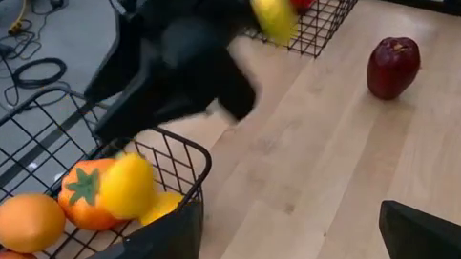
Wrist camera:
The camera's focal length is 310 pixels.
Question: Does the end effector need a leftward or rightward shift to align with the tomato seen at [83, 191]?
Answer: left

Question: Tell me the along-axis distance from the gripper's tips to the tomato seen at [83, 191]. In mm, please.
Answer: 199 millimeters

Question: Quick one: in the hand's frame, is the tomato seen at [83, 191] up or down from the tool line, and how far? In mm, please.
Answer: down 80 millimeters

